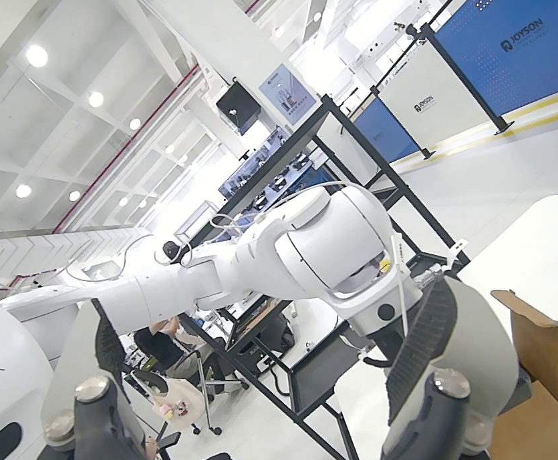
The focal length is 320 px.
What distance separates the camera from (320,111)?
972 millimetres

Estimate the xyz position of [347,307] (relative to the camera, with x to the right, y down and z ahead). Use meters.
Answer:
(0.064, 0.078, 0.308)

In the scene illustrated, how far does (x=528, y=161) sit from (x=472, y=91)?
0.98 m

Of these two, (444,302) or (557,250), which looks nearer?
(444,302)

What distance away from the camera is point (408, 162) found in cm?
430.2

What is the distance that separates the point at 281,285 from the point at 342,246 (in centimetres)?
11.1

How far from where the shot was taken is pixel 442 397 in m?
0.07

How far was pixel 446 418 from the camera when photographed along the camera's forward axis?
6.4 cm

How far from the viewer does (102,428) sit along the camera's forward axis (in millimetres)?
66

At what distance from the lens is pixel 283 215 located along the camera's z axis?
13.35 inches

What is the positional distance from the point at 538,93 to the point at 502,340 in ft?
10.43

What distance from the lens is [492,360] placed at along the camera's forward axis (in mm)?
74

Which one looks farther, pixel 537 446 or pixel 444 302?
pixel 537 446

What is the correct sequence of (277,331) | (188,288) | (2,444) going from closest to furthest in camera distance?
(2,444), (188,288), (277,331)

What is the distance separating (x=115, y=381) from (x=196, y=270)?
432 millimetres

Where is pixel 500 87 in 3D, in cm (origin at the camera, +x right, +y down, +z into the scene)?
(174.7, -112.5, 263.7)

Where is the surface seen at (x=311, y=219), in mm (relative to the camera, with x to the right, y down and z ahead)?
(29, -6, 323)

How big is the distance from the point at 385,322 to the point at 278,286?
143mm

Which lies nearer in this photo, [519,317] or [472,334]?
[472,334]

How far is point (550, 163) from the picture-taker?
6.433 ft

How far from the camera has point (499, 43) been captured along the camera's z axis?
7.892 ft

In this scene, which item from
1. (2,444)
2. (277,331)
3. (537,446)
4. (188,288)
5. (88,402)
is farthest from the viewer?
(277,331)

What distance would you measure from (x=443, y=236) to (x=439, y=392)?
1.04 meters
